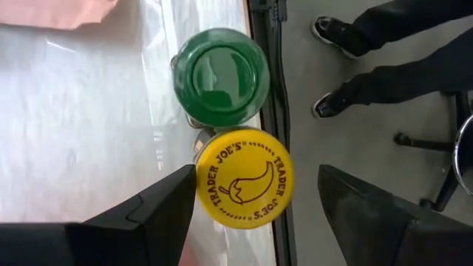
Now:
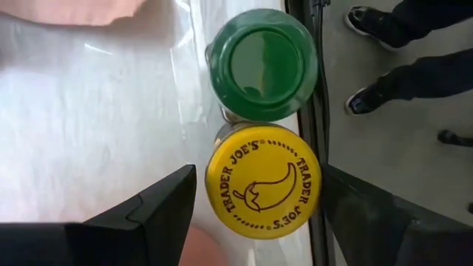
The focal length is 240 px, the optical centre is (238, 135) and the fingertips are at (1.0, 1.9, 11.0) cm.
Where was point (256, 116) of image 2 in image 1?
[218, 122]
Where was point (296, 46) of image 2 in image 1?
[250, 61]
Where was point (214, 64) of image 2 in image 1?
[178, 75]
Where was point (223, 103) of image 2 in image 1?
[187, 112]
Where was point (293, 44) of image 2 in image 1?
[247, 60]
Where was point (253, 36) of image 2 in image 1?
[212, 52]
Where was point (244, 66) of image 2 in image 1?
[205, 78]
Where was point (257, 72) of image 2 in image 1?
[216, 84]
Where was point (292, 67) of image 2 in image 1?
[246, 79]
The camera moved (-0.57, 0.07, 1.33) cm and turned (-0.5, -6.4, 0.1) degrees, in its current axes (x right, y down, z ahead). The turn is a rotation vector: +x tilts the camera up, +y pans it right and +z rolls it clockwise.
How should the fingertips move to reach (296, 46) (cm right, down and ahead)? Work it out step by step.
Same point in image 1: (250, 61)
Lens distortion: small
With the camera's turn undone = (250, 61) rotated by (0.5, 6.4, -0.1) degrees = (277, 58)
Shift in x = 277 - 296 = -19 px
Pixels from centre = 277 - 238 = 39 px
Depth = (focal length * move right - pixels from centre * move ahead) / shift = (240 * (-0.57) - 39 * 1.33) / (-19) = (-136.8 - 51.87) / (-19) = -188.67 / (-19) = 9.9 cm
Right of the camera = (x - centre x) * depth / focal length = (296 - 238) * 9.9 / 240 = 2.4 cm
Down from the camera = (y - centre y) * depth / focal length = (46 - 135) * 9.9 / 240 = -3.7 cm
From the fingertips = (right, down, depth) - fingertips = (2.4, -3.7, 9.9) - (1.0, 1.9, 11.0) = (1.4, -5.6, -1.1) cm
Between the fingers? no
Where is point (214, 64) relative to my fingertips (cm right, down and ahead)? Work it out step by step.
Same point in image 1: (178, 75)
Lens distortion: small
With the camera's turn undone = (178, 75) rotated by (0.5, 6.4, -0.1) degrees = (206, 74)
Shift in y = 74 - 64 = 10 px
Pixels from centre = 74 - 135 = -61 px
Depth = (focal length * move down - pixels from centre * move ahead) / shift = (240 * 0.07 - (-61) * 1.33) / 10 = (16.8 - (-81.13)) / 10 = 97.93 / 10 = 9.8 cm
Right of the camera = (x - centre x) * depth / focal length = (214 - 238) * 9.8 / 240 = -1.0 cm
Down from the camera = (y - centre y) * depth / focal length = (64 - 135) * 9.8 / 240 = -2.9 cm
From the fingertips = (right, down, depth) - fingertips = (-1.0, -2.9, 9.8) - (1.0, 1.9, 11.0) = (-2.0, -4.8, -1.2) cm
Between the fingers? no
